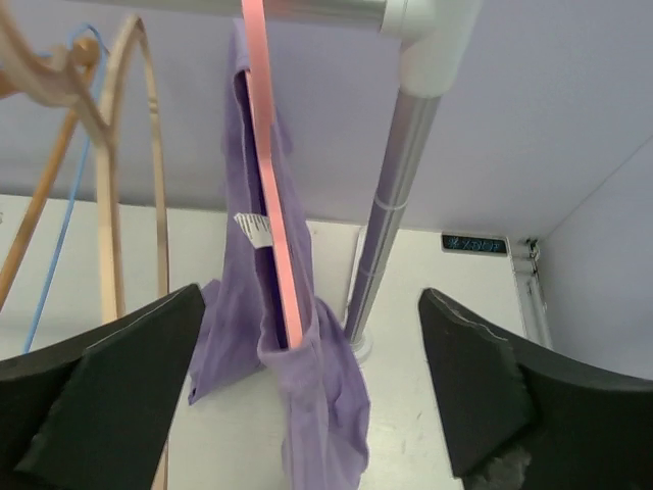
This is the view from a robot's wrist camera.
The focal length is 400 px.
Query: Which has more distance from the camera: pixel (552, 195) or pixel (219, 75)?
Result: pixel (552, 195)
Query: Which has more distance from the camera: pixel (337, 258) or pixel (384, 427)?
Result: pixel (337, 258)
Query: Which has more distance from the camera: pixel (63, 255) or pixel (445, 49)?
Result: pixel (63, 255)
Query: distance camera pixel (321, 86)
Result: 17.3 inches
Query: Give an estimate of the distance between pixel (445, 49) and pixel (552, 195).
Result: 20.2 inches
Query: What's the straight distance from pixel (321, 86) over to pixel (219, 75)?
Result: 4.5 inches
